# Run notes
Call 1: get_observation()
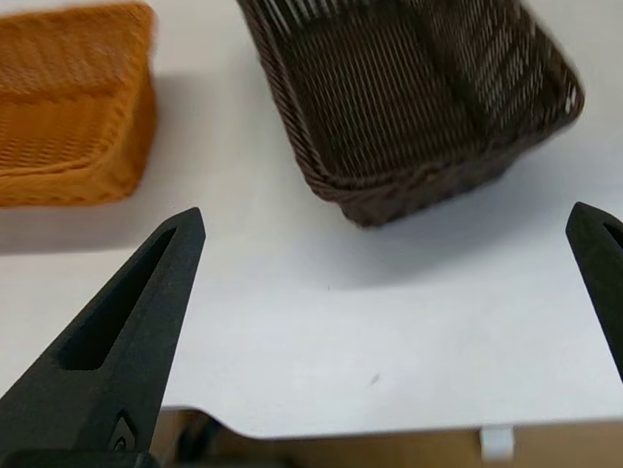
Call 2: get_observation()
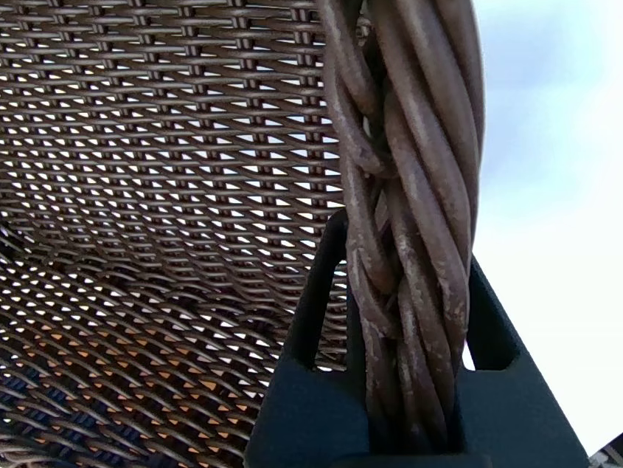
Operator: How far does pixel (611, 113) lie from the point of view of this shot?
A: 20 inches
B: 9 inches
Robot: B
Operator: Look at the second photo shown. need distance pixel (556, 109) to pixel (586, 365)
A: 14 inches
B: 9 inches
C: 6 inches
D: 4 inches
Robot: C
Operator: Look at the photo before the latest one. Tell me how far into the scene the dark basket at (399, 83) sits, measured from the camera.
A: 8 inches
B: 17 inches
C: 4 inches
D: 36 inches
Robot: B
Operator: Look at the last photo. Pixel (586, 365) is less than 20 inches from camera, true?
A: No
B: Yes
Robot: B
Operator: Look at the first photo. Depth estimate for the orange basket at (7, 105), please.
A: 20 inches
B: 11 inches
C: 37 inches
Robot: A
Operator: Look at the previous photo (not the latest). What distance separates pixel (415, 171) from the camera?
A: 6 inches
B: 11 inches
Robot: B
